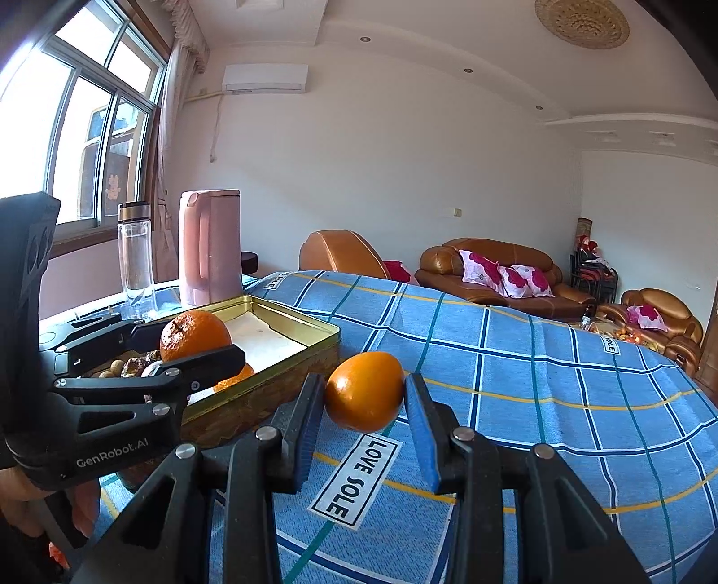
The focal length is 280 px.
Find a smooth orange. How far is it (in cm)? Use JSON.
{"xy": [365, 390], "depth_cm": 11.1}
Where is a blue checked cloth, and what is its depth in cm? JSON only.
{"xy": [472, 360], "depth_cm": 34.4}
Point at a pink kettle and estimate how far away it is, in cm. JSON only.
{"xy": [210, 252], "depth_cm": 42.7}
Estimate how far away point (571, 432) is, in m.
0.21
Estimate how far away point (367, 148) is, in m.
2.30
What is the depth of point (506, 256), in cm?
269.0
